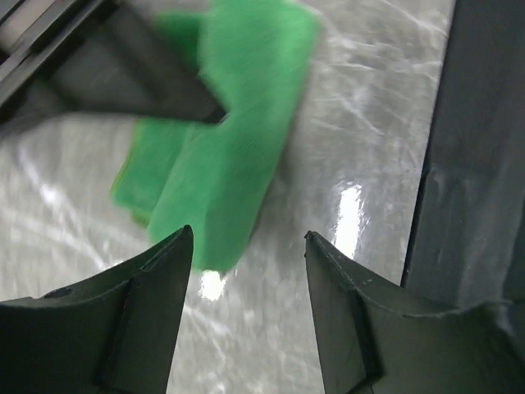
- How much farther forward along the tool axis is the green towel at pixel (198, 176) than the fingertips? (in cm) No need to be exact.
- Ignoring sideways offset, the green towel at pixel (198, 176) is ahead of the fingertips along the gripper's pointing direction by 4 centimetres.
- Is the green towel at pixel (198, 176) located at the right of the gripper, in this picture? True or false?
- false
